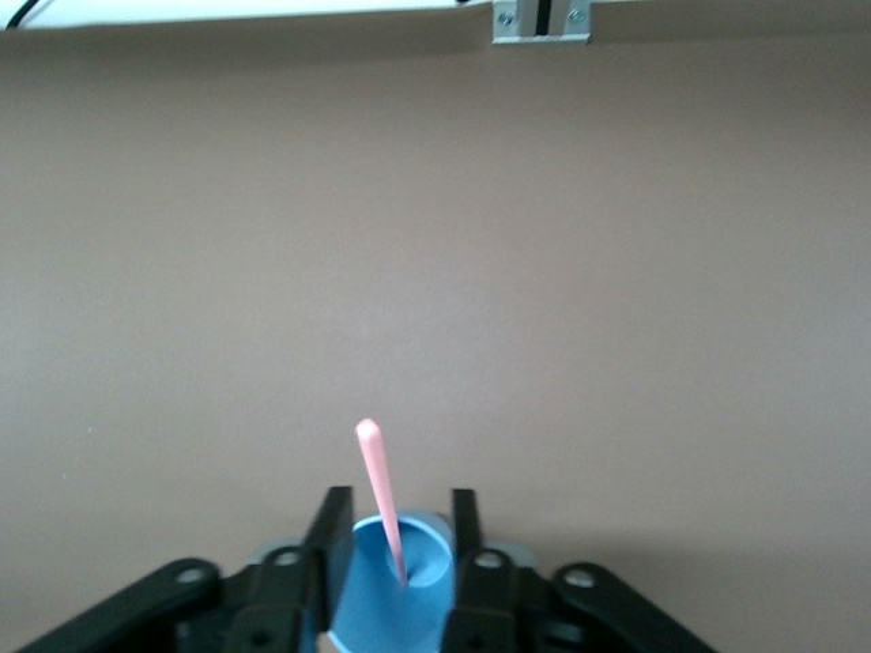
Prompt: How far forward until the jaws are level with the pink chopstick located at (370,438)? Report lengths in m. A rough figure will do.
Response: Around 0.07 metres.

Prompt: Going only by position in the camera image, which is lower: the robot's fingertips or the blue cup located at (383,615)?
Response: The blue cup located at (383,615).

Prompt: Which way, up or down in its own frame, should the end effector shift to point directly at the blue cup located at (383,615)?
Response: Down.

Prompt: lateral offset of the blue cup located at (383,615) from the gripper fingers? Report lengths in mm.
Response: Left 21 millimetres.

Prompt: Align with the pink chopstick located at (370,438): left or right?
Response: Left.

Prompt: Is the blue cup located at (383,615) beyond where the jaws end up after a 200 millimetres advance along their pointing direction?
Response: No.

